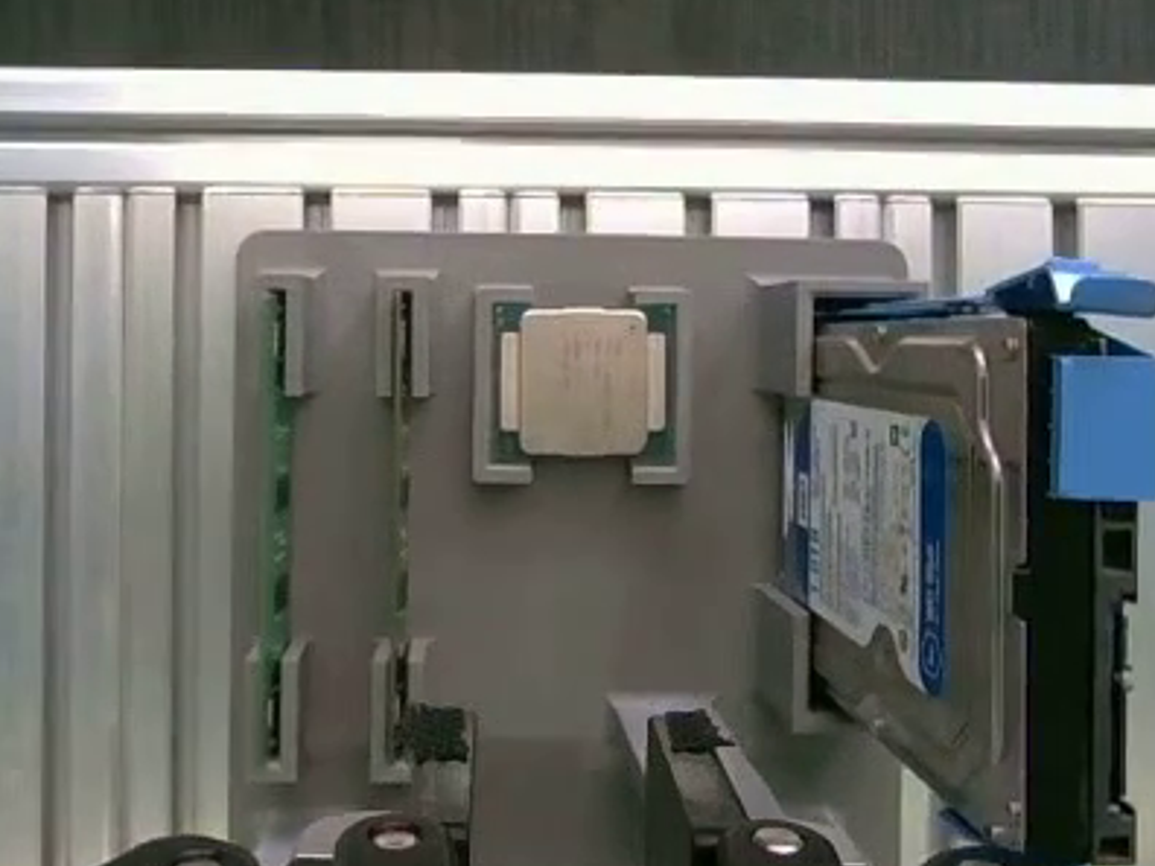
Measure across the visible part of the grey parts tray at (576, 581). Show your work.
Physical size ≈ 16.6 cm
Edges: (236, 549), (776, 557)
Size in pixels = √((776 - 236)² + (557 - 549)²) = 540 px
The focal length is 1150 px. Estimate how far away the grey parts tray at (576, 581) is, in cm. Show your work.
Distance from the camera = focal length · physical size / size in pixels = 1150 · 16.6 / 540 = 35.4 cm
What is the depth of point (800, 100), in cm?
36.8
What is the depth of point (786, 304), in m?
0.332
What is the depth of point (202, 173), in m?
0.358
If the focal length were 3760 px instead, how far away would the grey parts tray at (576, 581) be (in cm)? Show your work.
Distance from the camera = focal length · physical size / size in pixels = 3760 · 16.6 / 540 = 115.6 cm
